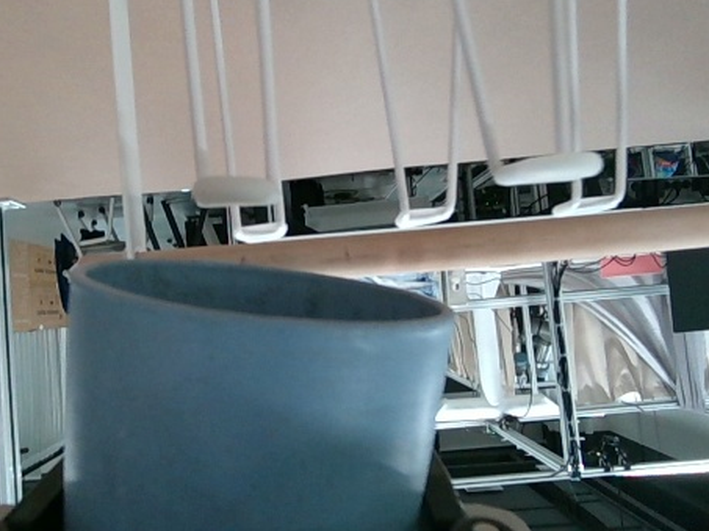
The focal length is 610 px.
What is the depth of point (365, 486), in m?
0.10
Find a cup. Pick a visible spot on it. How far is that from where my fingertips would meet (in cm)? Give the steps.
Where the fingertips would meet: pixel (251, 482), depth: about 16.4 cm
Cup: pixel (254, 451), depth: about 9.0 cm
Ahead = object depth - fingertip depth = 9.0 - 16.4 = -7.4 cm
Right of the fingertips: about 0.5 cm
Down from the fingertips: about -3.3 cm
Straight-line distance = sqrt(ahead^2 + right^2 + down^2) = sqrt((-7.4)^2 + 0.5^2 + (-3.3)^2) = 8.1 cm
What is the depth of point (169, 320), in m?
0.09
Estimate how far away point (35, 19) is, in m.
0.37
